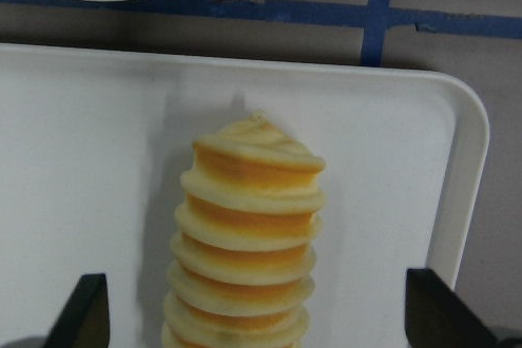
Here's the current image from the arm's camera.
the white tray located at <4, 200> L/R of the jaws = left
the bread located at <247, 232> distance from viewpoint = 19 centimeters
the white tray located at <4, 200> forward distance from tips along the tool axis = 7 centimeters
